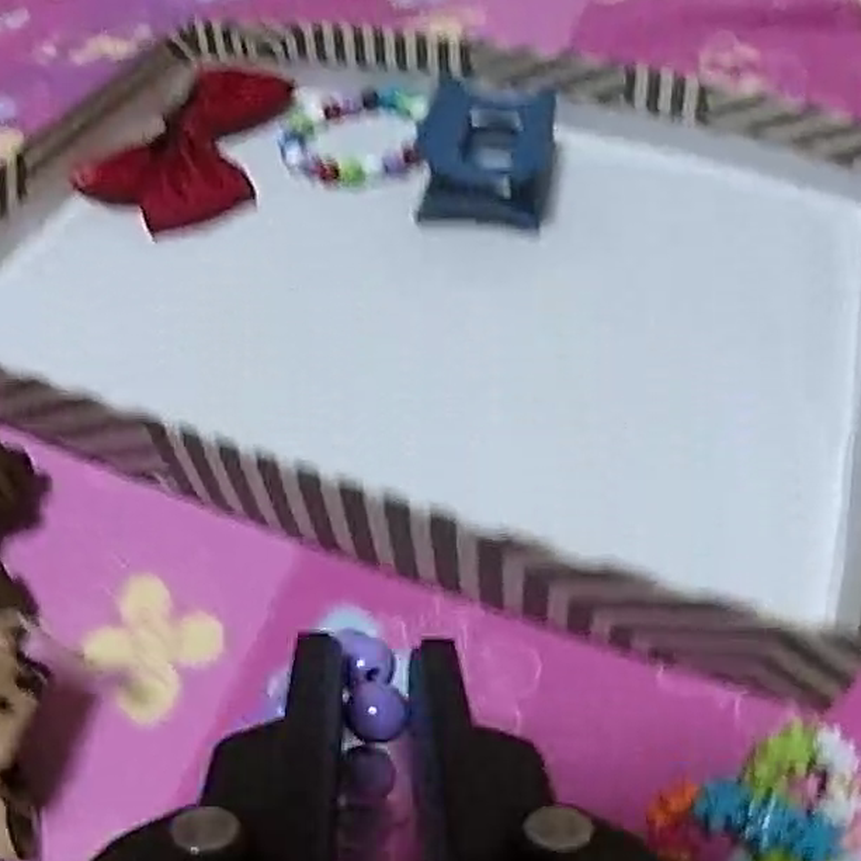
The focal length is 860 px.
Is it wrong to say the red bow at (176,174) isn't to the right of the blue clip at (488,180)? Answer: No
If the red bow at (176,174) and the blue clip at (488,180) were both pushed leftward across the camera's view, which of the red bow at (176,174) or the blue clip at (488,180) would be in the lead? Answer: The red bow
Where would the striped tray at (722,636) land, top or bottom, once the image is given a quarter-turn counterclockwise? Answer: Top
